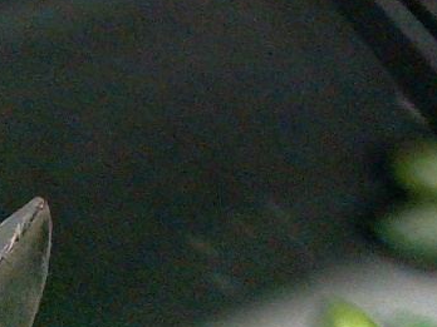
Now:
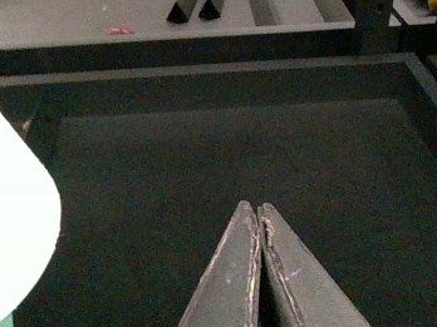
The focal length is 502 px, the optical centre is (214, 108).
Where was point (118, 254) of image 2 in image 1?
[17, 171]
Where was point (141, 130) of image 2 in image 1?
[5, 25]
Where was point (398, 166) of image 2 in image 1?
[289, 9]
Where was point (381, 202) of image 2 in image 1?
[277, 52]
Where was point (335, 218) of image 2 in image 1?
[236, 79]
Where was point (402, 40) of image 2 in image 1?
out of view
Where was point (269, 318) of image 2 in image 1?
on the gripper
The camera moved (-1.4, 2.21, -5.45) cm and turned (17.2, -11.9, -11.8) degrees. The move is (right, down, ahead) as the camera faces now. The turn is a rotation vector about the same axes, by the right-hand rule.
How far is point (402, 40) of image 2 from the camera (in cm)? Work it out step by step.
In image 1: out of view, so can't triangulate
Depth ≈ 88.1 cm
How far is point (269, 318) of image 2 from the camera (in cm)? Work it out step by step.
In image 1: it moves with the camera, so can't triangulate
Depth ≈ 8.8 cm
